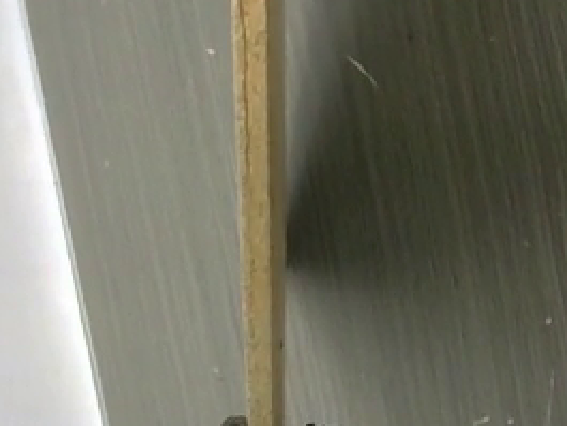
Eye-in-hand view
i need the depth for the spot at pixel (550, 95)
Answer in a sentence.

The spot at pixel (550, 95) is at a depth of 15.9 in.

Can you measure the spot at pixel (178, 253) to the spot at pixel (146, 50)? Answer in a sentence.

In the real scene, the spot at pixel (178, 253) and the spot at pixel (146, 50) are separated by 5.3 in, point to point.

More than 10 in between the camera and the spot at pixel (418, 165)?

Yes.

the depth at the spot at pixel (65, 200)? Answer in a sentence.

From where the picture was taken, the spot at pixel (65, 200) is about 28.6 in away.

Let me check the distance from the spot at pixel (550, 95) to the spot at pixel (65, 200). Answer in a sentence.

The spot at pixel (550, 95) and the spot at pixel (65, 200) are 17.0 in apart.

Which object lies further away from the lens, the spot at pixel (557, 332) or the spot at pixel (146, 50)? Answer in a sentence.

Comparing the spot at pixel (557, 332) with the spot at pixel (146, 50), the object at greater depth is the spot at pixel (146, 50).

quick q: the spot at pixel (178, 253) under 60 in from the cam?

Yes.

